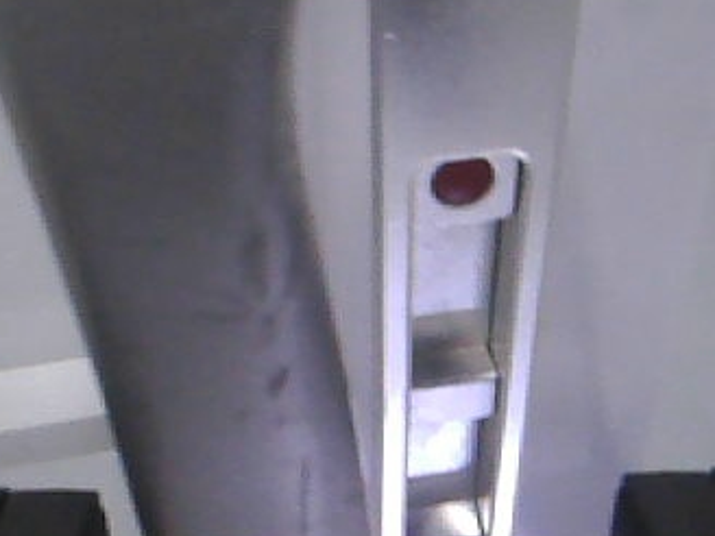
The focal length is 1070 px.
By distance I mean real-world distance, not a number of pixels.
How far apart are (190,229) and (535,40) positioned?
0.177 feet

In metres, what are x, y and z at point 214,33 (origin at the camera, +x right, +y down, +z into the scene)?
(-0.011, -0.017, 0.080)

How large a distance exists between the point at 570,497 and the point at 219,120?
126 millimetres

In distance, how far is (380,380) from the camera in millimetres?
164

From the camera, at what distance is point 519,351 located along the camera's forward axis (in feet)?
0.53

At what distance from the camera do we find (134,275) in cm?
9.5

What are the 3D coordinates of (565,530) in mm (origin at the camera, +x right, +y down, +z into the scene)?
(38, 48, 196)

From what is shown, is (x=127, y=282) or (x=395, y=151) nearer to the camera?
(x=127, y=282)

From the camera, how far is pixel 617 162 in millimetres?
142

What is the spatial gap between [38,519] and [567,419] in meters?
0.10

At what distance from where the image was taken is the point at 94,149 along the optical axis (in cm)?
8.6

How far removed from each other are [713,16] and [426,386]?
2.72 inches

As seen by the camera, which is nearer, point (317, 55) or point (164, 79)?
point (164, 79)

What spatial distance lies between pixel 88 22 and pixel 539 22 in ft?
0.20

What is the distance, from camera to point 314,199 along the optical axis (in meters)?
0.14

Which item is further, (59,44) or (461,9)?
(461,9)

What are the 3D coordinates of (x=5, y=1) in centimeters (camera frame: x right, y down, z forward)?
(-2.5, -1.9, 7.8)

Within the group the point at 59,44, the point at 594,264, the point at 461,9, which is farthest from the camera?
the point at 594,264

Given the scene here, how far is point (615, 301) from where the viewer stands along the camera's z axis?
0.528 feet

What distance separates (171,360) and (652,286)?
8.8 cm

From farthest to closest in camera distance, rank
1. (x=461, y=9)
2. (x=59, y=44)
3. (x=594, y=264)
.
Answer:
(x=594, y=264), (x=461, y=9), (x=59, y=44)

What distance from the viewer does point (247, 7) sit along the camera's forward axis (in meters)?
0.08

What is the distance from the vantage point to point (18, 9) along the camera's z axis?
7.8 cm
